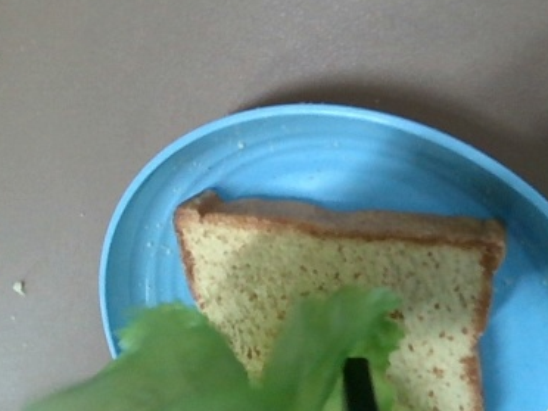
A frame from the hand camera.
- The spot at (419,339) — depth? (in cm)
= 19.1
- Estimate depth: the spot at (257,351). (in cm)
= 21.7
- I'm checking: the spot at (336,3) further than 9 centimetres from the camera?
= yes
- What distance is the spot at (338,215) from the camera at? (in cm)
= 19.5
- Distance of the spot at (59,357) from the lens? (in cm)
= 31.2
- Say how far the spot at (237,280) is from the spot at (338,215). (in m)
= 0.044
